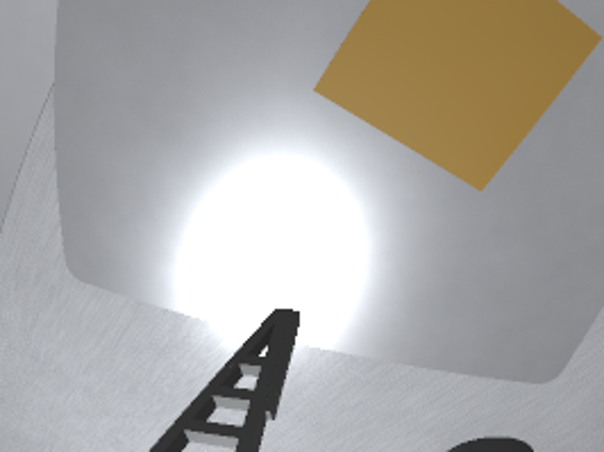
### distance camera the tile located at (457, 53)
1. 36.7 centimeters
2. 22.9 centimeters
2. 22.9 centimeters

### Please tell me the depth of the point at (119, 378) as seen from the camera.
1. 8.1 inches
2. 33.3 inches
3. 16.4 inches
3. 16.4 inches

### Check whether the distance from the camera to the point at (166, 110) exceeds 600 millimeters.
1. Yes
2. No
2. No

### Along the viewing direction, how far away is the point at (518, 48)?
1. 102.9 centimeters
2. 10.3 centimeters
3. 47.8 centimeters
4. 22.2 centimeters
4. 22.2 centimeters

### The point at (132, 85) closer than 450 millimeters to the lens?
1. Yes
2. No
1. Yes

